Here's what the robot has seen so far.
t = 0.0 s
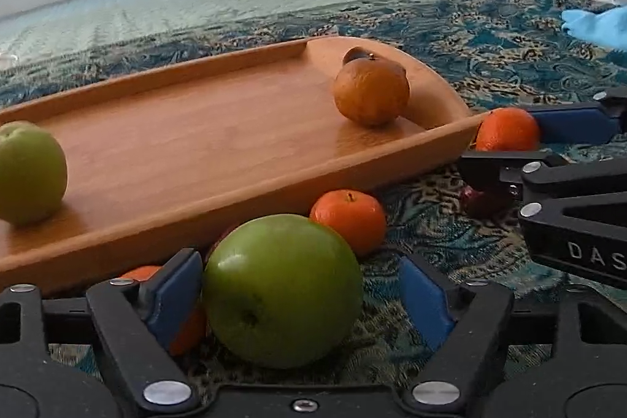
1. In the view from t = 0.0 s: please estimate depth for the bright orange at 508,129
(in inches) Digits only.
7.6
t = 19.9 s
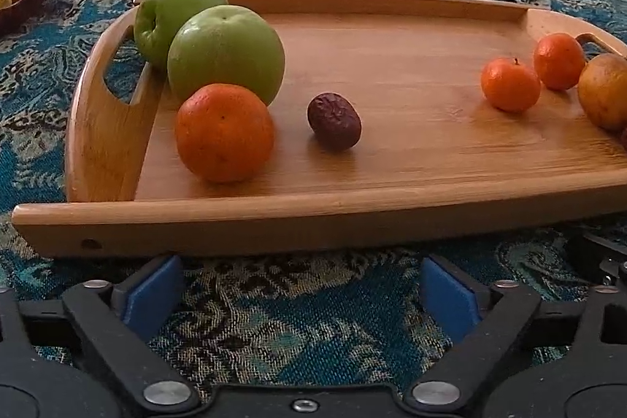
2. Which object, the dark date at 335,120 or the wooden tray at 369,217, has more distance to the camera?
dark date
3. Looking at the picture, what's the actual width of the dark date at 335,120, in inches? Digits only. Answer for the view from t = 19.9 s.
0.8
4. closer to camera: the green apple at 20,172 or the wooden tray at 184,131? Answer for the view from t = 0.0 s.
green apple
